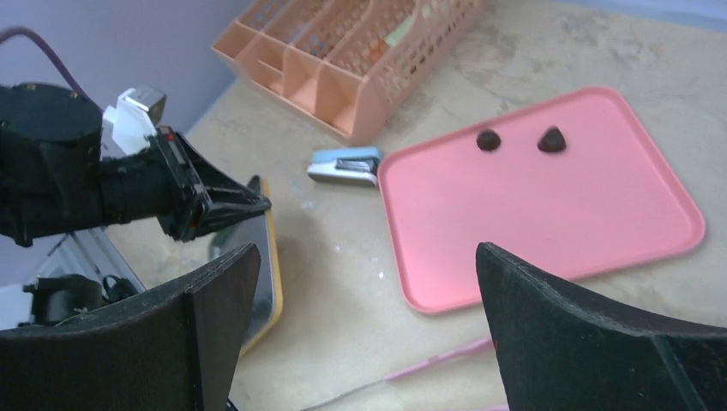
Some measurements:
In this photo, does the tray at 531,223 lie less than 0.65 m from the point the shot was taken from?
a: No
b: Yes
b: Yes
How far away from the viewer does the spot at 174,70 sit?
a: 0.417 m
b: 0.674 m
b: 0.674 m
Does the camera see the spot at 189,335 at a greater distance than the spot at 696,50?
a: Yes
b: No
b: No
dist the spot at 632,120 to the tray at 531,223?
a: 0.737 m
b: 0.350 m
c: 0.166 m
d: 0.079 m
c: 0.166 m
